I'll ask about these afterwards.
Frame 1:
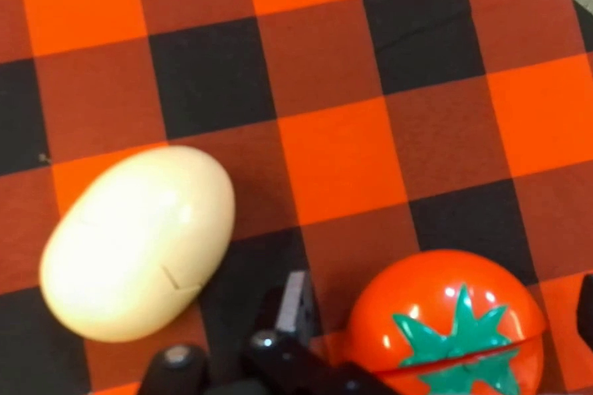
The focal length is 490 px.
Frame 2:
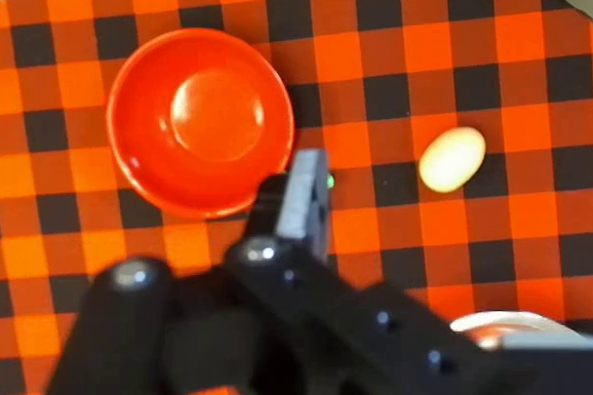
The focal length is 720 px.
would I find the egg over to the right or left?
right
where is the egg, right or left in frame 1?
left
